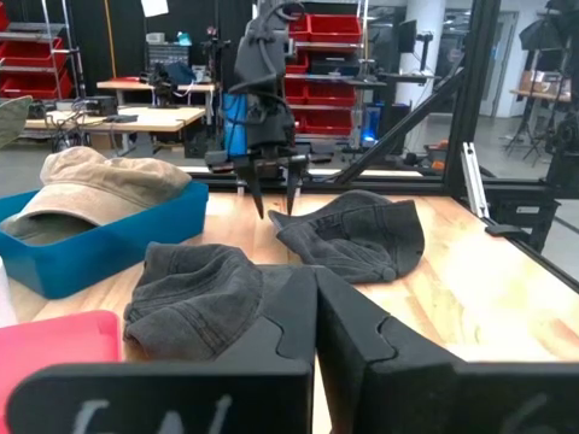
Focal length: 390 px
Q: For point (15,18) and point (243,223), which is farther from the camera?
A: point (15,18)
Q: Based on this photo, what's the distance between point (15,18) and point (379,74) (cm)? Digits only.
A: 343.9
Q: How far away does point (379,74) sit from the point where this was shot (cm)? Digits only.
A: 366.9
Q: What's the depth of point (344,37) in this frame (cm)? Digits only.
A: 389.5
